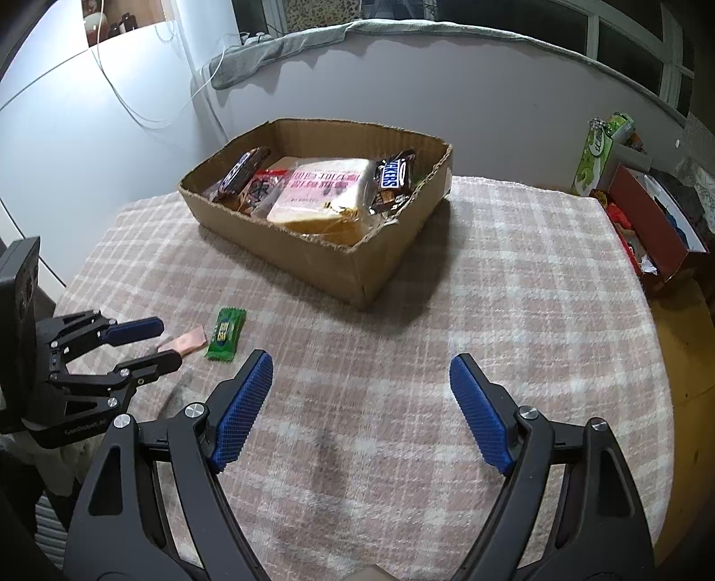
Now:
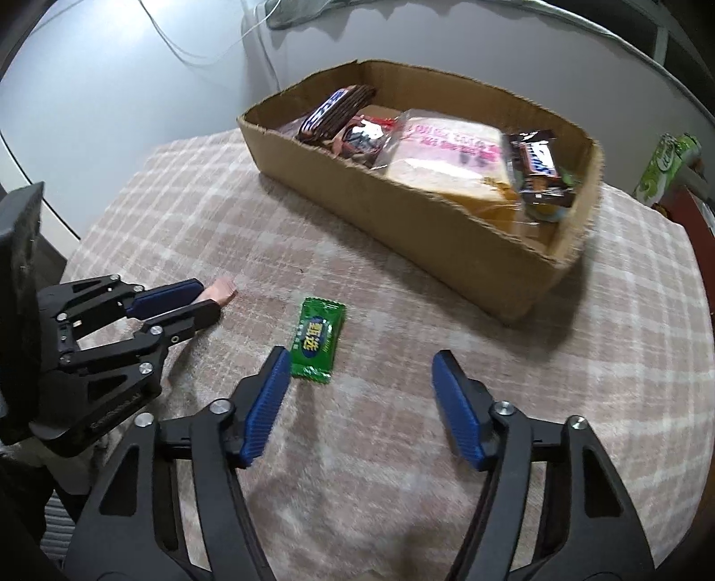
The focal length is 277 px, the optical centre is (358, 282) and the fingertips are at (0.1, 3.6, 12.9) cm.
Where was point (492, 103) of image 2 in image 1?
[368, 137]
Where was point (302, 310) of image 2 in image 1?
[218, 316]
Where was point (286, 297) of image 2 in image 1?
[210, 310]
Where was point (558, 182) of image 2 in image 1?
[402, 190]
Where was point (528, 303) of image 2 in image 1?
[359, 288]
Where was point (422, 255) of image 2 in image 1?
[294, 269]
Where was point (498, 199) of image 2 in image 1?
[338, 217]
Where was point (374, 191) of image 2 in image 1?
[253, 231]
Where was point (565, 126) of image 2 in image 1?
[426, 140]
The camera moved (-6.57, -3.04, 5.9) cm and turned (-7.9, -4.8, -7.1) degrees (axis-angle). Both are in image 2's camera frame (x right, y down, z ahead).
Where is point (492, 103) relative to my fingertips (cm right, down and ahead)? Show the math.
Match in image 1: (368, 137)
Lens distortion: too large to triangulate
Estimated depth ≈ 18.5 cm
Right of the camera ≈ 11.9 cm
Down from the camera ≈ -15.9 cm
Offset = (right, down, depth) - fingertips = (11.9, -15.9, 18.5) - (0.1, 3.6, 12.9) = (11.8, -19.5, 5.6) cm
Between the fingers? no
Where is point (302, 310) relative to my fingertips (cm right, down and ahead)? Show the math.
Match in image 1: (218, 316)
Lens distortion: too large to triangulate
Estimated depth ≈ 15.6 cm
Right of the camera = (x - centre x) × depth / focal length = (302 - 358) × 15.6 / 277 = -3.2 cm
Down from the camera = (y - centre y) × depth / focal length = (310 - 282) × 15.6 / 277 = 1.6 cm
Offset = (right, down, depth) - fingertips = (-3.2, 1.6, 15.6) - (0.1, 3.6, 12.9) = (-3.3, -2.0, 2.7) cm
Between the fingers? no
